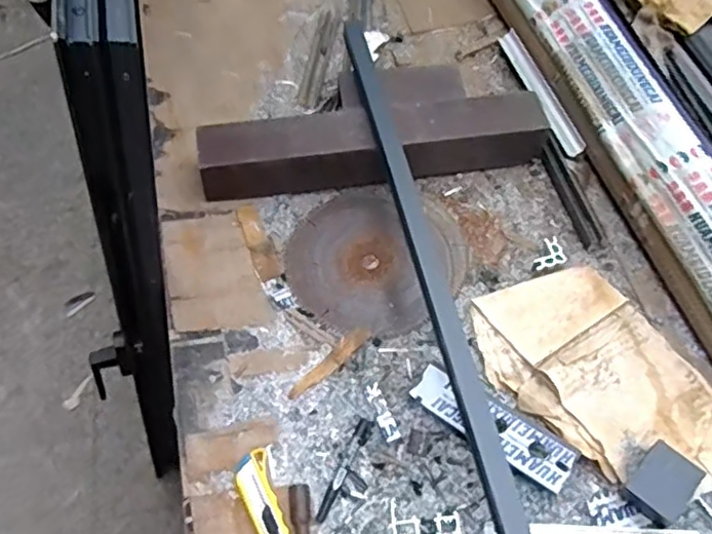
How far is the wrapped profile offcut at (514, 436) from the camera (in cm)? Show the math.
Opposite edges: (422, 376), (570, 475)
Physical span ~ 21.6 cm
Apparent span = sqrt((570 - 422)**2 + (475 - 376)**2) = 178 px
Focal length ~ 670 px
Distance from the camera = focal length * physical span / apparent span = 670 * 21.6 / 178 = 81.3 cm
